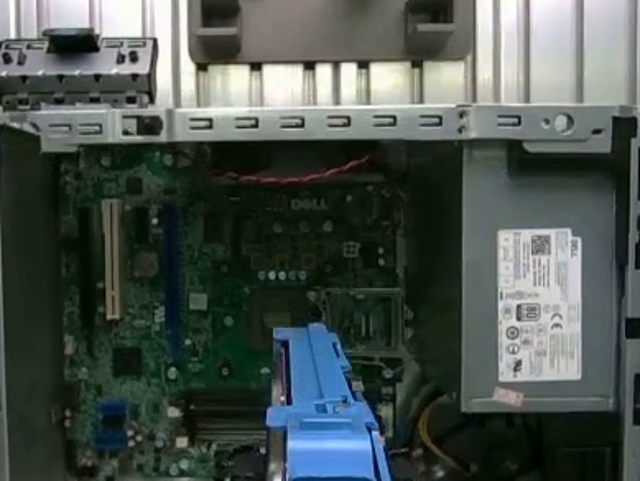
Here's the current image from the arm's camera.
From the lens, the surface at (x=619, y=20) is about 49.1 cm away.
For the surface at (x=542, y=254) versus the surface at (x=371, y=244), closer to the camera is the surface at (x=542, y=254).
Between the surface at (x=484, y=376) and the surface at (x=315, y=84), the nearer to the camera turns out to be the surface at (x=484, y=376).
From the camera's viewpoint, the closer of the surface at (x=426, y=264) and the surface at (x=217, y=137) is the surface at (x=217, y=137).
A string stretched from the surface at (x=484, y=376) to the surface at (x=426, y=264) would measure 9.7 cm.
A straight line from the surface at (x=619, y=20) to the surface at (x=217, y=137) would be 34.3 cm long.
